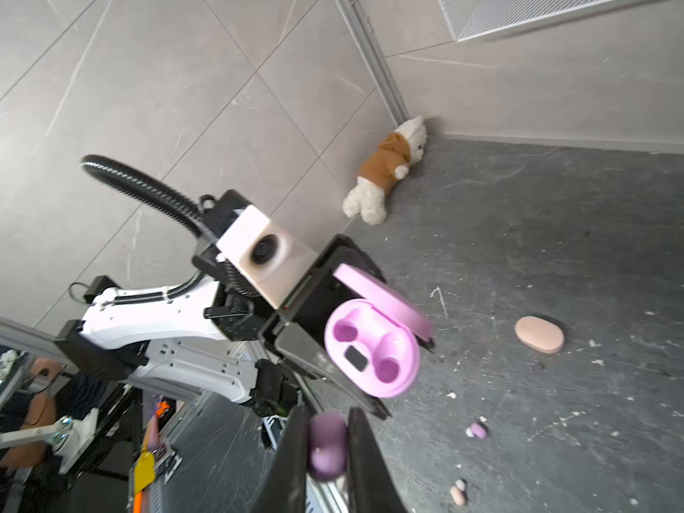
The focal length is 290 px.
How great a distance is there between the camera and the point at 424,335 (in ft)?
0.487

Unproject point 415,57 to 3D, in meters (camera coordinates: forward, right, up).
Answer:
(0.742, 0.183, 0.475)

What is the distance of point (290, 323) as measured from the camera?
195 mm

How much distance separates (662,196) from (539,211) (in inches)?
6.03

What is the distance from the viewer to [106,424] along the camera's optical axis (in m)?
1.052

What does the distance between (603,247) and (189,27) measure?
84.8cm

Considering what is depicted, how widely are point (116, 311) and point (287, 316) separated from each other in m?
0.297

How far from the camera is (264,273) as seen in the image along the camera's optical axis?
0.169 m

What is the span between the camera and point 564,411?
399 millimetres

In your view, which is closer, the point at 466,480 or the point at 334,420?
the point at 334,420

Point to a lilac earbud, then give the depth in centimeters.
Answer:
[326, 446], 8.2 centimeters

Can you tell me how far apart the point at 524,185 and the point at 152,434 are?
3.807 ft

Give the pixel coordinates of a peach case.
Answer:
(539, 334)

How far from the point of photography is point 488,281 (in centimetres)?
54.8

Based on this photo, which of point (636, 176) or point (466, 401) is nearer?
point (466, 401)

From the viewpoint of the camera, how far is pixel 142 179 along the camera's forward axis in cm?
18.1

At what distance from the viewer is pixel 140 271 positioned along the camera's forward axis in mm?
664

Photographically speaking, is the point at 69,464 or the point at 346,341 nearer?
the point at 346,341

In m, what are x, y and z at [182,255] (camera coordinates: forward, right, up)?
(0.707, -0.406, 0.003)
